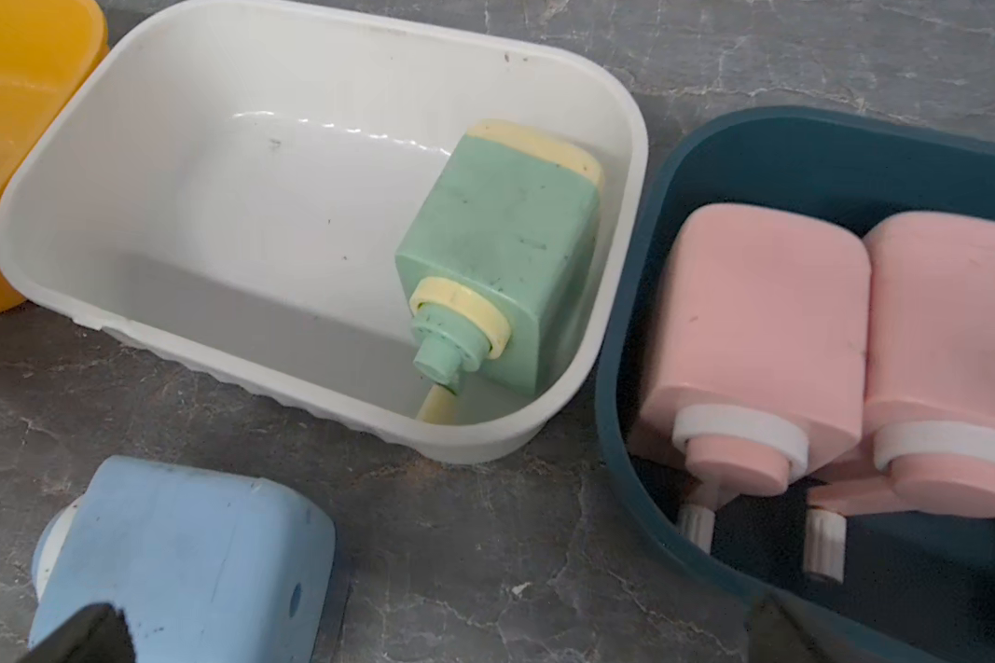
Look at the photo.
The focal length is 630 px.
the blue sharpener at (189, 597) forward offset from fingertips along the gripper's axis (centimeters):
5.0
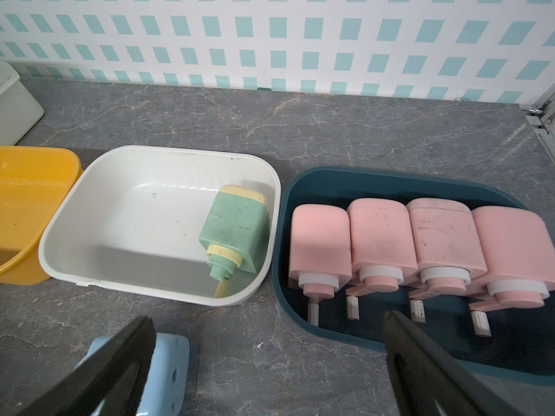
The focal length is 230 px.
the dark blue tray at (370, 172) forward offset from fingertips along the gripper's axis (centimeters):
18.8
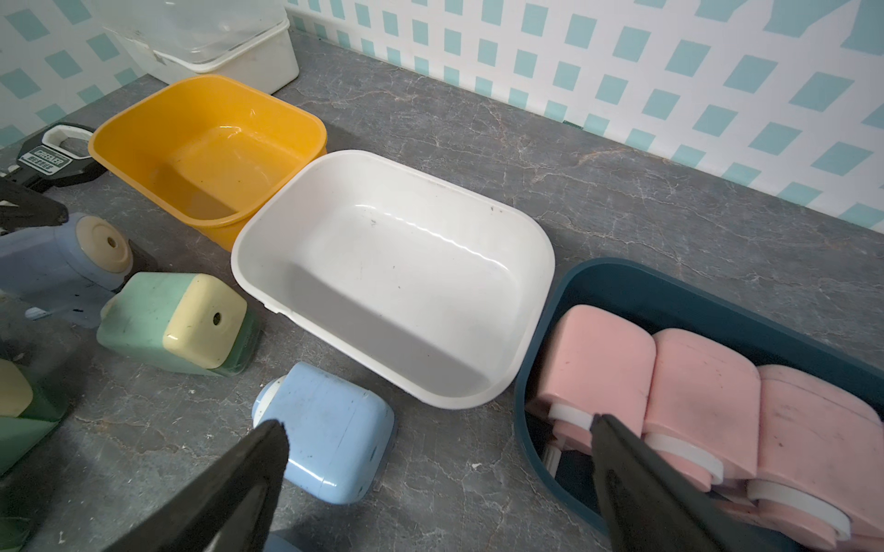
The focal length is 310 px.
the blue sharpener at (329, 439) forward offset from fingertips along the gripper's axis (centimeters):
4.8
